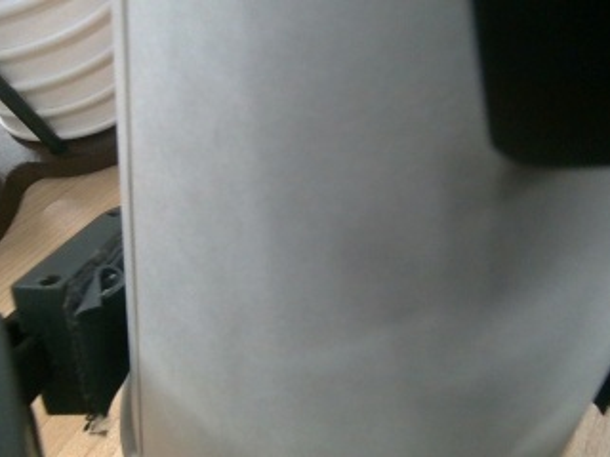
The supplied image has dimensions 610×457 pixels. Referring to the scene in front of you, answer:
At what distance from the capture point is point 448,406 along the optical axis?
5.5 cm

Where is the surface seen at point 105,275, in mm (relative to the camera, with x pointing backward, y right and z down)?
(-75, -36, 8)

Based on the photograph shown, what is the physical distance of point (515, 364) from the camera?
54 millimetres

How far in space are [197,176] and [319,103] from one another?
0.02m

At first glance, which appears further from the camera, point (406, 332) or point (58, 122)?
point (58, 122)

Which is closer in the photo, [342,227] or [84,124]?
[342,227]

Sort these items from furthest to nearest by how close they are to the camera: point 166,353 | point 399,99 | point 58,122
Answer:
1. point 58,122
2. point 166,353
3. point 399,99

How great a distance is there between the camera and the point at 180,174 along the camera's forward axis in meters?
0.05

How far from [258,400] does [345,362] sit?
0.045 ft

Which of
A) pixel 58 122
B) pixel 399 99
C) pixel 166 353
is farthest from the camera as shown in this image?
pixel 58 122

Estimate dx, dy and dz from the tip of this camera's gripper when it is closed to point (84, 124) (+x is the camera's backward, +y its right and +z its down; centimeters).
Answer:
(-7.8, -10.5, -4.2)

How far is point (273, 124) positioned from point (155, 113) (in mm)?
16

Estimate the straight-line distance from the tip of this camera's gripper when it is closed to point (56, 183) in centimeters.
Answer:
15.2

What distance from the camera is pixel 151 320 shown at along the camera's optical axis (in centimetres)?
6.1

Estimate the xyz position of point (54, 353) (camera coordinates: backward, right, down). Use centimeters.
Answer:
(-6.9, -4.2, 2.1)

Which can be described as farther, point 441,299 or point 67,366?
point 67,366

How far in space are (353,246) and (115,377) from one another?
0.06 metres

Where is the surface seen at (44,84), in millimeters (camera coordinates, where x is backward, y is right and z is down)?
(-166, -104, -58)

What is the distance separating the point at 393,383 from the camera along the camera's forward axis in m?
0.05

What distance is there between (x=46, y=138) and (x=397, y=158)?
0.19m

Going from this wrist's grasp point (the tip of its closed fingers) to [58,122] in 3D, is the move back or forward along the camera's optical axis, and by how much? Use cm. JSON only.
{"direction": "forward", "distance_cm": 7.4}

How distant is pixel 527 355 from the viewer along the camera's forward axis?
54 mm

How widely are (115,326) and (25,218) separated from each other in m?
0.14

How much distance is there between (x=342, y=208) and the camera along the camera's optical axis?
4.5 cm

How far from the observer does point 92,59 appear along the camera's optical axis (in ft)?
0.56

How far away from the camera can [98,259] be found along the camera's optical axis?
2.95 inches

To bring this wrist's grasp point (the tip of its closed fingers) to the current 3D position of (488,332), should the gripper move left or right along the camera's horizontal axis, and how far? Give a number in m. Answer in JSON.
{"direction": "right", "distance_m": 0.017}
